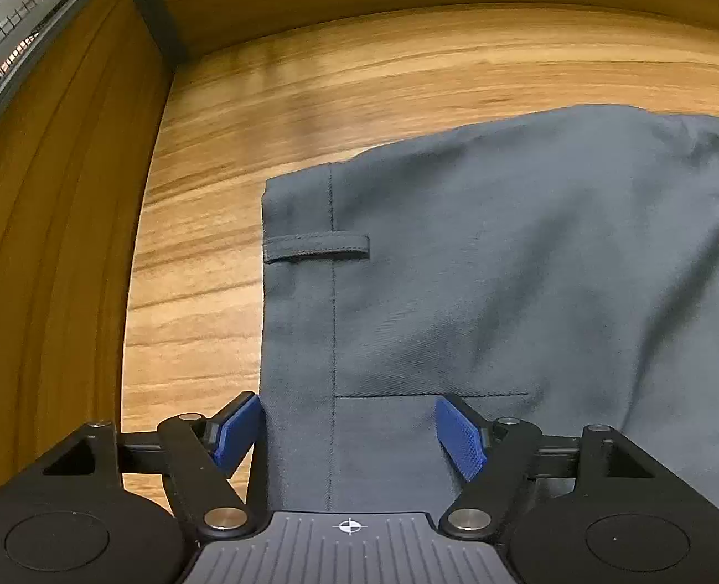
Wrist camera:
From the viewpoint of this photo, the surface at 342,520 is 63 mm away.
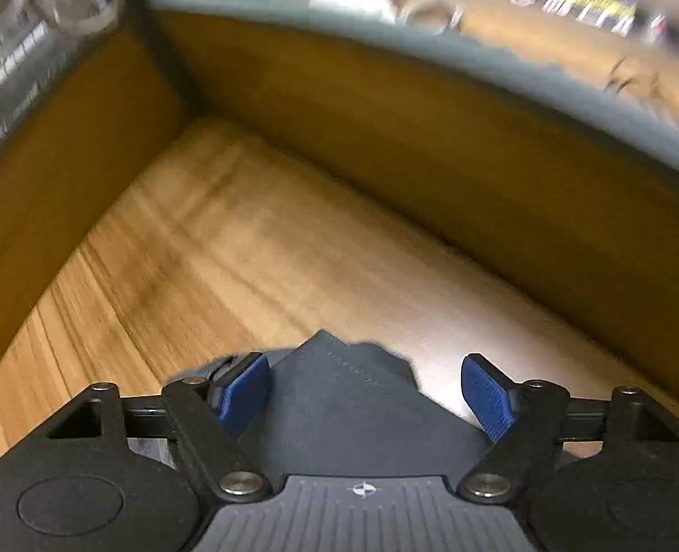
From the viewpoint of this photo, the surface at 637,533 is 38 mm away.
